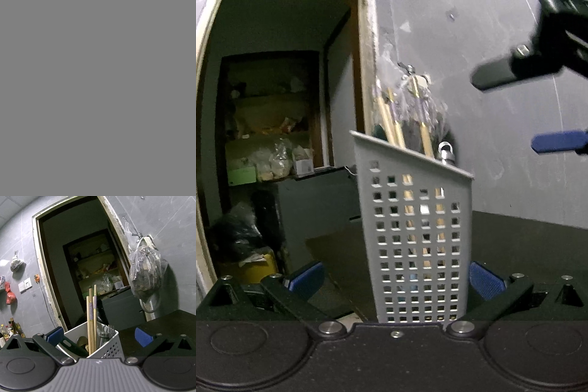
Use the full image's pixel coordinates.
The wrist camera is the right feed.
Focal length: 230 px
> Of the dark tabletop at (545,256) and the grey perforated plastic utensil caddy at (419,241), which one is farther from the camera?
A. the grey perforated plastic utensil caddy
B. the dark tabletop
B
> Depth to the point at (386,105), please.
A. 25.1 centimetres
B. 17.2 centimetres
A
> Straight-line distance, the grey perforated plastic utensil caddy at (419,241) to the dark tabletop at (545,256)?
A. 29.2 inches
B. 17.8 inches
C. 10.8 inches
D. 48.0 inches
C
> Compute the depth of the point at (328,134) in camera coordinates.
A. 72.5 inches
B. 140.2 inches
A
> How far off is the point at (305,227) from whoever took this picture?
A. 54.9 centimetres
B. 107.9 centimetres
B
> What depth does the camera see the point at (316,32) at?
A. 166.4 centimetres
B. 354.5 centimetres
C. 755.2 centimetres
A
